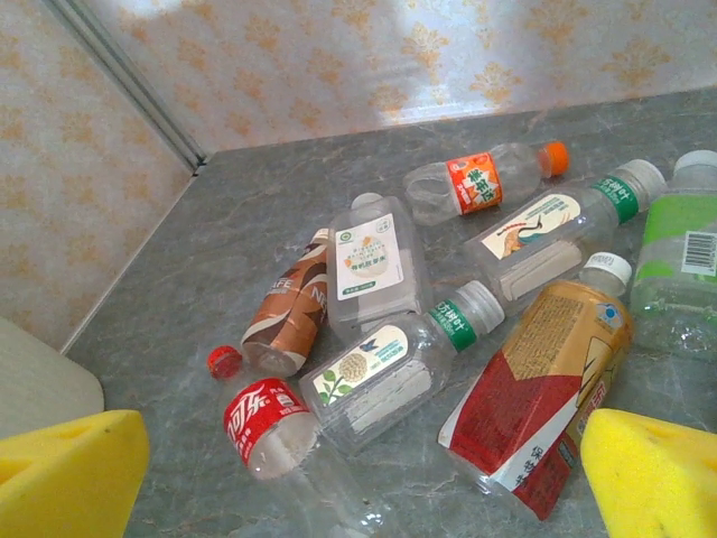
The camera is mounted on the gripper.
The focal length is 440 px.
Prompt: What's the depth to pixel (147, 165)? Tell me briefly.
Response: 0.772 m, roughly.

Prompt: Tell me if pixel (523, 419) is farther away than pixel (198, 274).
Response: No.

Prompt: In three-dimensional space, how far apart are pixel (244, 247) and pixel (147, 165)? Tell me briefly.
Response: Just about 0.342 m.

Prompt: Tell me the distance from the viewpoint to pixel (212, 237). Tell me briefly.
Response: Somewhere near 0.616 m.

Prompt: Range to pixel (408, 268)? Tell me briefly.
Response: It's about 0.368 m away.

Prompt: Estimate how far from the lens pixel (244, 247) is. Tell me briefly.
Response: 0.570 m, roughly.

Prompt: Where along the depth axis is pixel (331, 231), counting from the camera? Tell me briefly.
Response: The camera is 0.442 m from pixel (331, 231).

